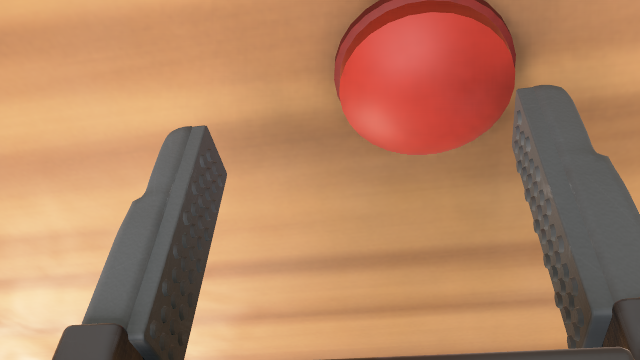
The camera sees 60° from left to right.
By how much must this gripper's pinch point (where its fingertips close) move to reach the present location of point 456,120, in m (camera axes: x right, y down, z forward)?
(0.025, -0.004, 0.008)

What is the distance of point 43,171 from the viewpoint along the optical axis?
182mm

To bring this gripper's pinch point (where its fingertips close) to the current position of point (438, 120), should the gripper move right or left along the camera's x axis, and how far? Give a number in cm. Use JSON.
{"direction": "right", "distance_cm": 2.0}

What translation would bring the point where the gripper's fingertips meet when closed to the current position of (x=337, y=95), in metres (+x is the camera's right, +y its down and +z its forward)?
(-0.004, -0.012, 0.022)

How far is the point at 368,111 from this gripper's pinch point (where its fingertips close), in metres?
0.013

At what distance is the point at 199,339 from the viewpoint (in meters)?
0.257

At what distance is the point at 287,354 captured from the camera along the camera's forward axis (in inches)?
10.39

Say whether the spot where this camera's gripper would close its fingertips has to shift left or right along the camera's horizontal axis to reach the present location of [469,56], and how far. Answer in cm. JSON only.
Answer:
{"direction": "right", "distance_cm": 2.5}

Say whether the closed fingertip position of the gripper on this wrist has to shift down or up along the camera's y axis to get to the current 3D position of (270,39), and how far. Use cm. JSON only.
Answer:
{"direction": "up", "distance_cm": 2.6}

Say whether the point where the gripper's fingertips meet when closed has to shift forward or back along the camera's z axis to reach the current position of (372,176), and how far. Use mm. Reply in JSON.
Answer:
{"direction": "forward", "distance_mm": 48}

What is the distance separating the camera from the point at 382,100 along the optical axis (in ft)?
0.445

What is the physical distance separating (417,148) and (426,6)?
3.8 cm

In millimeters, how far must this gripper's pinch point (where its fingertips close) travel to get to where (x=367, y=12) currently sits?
31

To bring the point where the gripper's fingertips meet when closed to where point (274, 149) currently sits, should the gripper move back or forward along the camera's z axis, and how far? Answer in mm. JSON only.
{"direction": "forward", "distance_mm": 41}

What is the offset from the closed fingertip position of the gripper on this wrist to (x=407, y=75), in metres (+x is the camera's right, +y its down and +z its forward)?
(0.011, -0.014, 0.000)

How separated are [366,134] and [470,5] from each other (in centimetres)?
4.1

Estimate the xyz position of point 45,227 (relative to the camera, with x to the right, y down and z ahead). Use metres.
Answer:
(-0.100, 0.017, 0.203)

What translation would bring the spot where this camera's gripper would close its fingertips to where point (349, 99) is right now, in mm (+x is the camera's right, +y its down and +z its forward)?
(-2, -10, 12)

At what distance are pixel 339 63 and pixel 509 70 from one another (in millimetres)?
42

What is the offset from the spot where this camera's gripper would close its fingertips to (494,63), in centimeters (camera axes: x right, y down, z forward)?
(3.2, -1.7, 0.1)
